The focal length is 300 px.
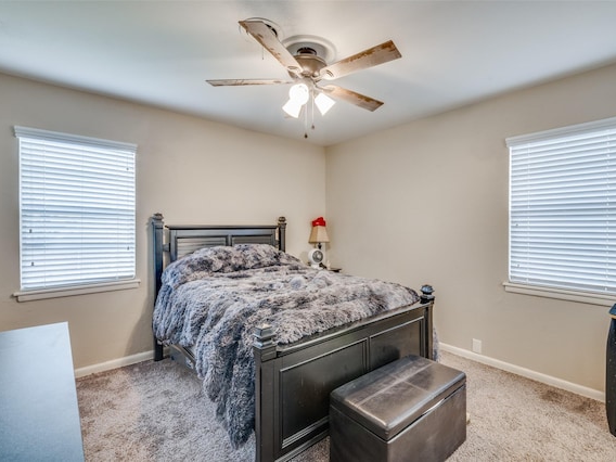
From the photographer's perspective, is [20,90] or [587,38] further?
[20,90]

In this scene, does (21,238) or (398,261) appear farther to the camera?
(398,261)

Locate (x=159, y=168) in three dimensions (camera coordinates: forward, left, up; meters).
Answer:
(3.34, 1.57, 0.67)

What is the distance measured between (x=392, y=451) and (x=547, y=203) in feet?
7.95

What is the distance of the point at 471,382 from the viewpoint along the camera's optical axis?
2.62 meters

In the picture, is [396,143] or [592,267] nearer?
[592,267]

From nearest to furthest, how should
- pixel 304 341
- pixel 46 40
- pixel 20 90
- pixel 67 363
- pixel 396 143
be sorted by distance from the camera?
pixel 67 363 → pixel 304 341 → pixel 46 40 → pixel 20 90 → pixel 396 143

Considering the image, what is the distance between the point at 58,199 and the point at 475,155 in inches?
156

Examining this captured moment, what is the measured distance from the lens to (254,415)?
5.28 ft

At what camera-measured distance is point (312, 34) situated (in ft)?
6.38

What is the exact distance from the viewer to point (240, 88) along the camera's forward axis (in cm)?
278

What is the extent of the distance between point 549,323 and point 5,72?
197 inches

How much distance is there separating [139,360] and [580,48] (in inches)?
182

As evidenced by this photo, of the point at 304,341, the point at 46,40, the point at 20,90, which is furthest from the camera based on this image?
the point at 20,90

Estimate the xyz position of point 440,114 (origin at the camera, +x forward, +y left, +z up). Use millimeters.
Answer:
(3289, -1470, 1287)

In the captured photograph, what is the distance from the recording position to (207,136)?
365cm

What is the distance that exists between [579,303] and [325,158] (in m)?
3.55

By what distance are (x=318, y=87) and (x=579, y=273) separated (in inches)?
101

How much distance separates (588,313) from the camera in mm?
2345

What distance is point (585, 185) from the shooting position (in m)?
2.36

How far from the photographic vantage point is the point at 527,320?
268cm

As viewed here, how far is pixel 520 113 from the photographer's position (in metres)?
2.71

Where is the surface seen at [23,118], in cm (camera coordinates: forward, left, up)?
(270, 239, 95)
